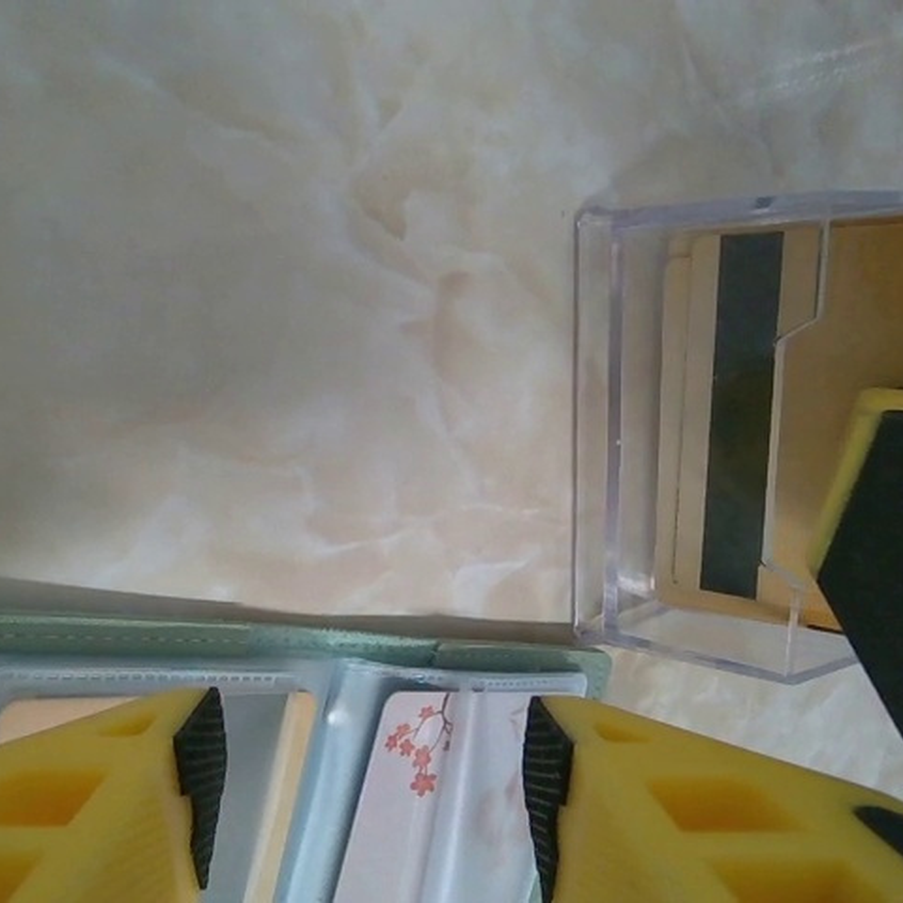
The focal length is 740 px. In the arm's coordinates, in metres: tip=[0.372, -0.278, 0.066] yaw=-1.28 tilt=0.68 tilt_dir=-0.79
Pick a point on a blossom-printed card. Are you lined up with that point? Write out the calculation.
Blossom-printed card: pixel (439, 836)
Where the gripper would land if it went straight down: (219, 614)
Gap right in the picture ≈ 0.044 m
Gap up in the picture ≈ -0.056 m
Picture right, in the arm's axes = (cos(yaw), sin(yaw)) = (cos(-1.28), sin(-1.28)) = (0.287, -0.958)
Picture up, in the arm's axes = (-sin(yaw), cos(yaw)) = (0.958, 0.287)
Move = gap right × picture right + gap up × picture up = 0.044 × (0.287, -0.958) + (-0.056) × (0.958, 0.287) = (-0.041, -0.058) m
Target = tip + move = (0.372, -0.278) + (-0.041, -0.058) = (0.331, -0.336) m
Length of the move = √((-0.041)² + (-0.058)²) = 0.071 m
Lined up (within 0.02 m)? 0.071 ≥ 0.02, so no
